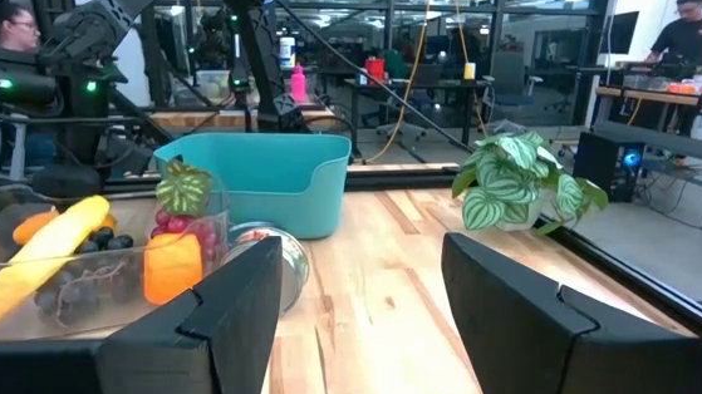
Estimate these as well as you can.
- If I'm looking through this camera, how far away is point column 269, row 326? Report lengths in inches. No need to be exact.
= 4
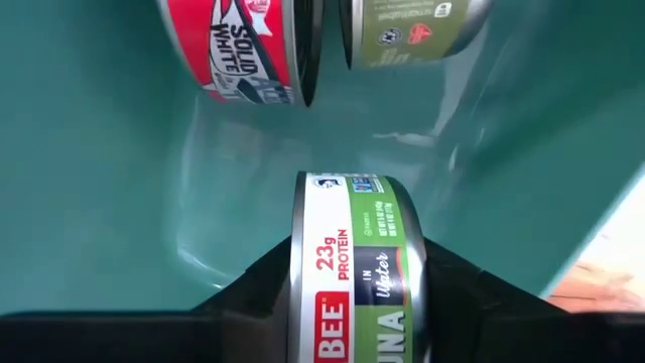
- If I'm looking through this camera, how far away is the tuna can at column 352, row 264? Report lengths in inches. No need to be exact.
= 3
